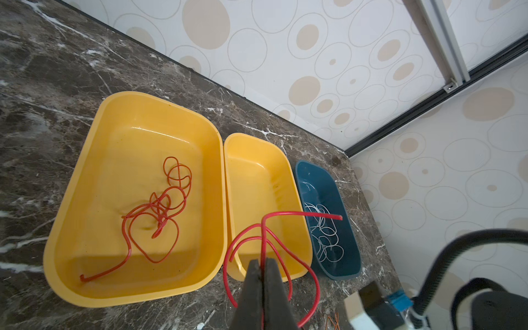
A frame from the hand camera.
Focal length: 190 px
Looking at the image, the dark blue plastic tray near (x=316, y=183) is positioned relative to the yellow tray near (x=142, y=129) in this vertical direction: down.
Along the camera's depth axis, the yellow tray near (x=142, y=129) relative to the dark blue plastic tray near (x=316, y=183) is closer.
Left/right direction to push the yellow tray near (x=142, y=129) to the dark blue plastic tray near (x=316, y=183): right.
